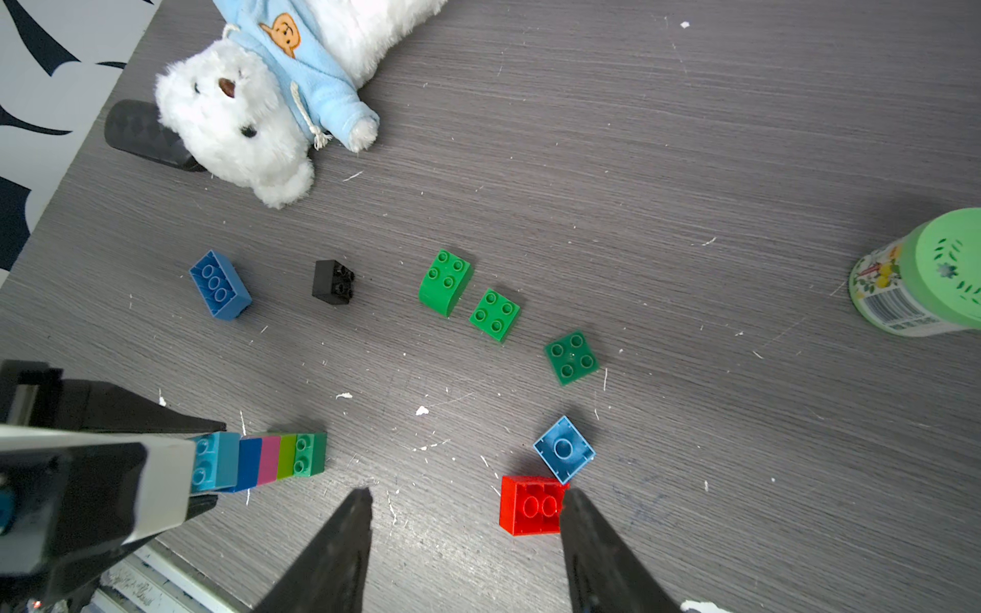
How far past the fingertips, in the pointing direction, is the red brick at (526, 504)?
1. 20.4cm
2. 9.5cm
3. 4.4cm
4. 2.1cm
2
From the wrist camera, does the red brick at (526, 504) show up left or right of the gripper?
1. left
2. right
2
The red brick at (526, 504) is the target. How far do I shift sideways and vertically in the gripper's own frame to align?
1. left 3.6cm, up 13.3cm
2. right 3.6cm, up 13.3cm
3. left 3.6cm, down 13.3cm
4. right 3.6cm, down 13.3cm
4
